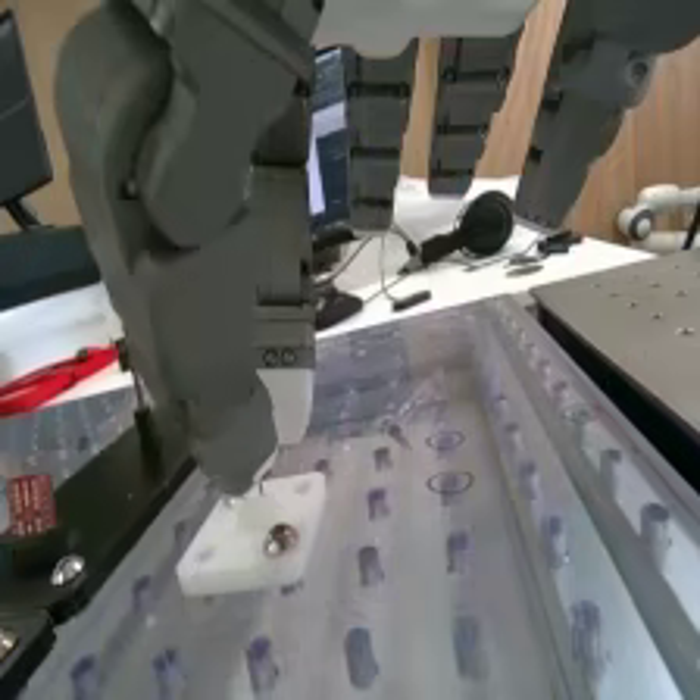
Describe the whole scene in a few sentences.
A dark grey robotic hand reaches down toward a small white block with a metal screw in it, resting on a translucent surface dotted with dark purplish marks. Behind it is a white desk with a monitor, cables and a round black object that looks like a headset. The wall at the back looks like wood panelling, and something red lies on the left.
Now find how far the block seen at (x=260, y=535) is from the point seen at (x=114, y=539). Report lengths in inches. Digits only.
2.5
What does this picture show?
It shows a dark grey robotic hand with its fingertips at a small white block on a spotted, translucent surface, with a cluttered desk behind.
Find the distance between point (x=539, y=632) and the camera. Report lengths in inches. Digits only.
3.7
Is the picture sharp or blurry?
It is somewhat soft and low in resolution, though the main objects are still easy to make out.
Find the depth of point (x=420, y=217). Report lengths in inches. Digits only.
39.4
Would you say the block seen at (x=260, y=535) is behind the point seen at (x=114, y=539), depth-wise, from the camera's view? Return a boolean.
false
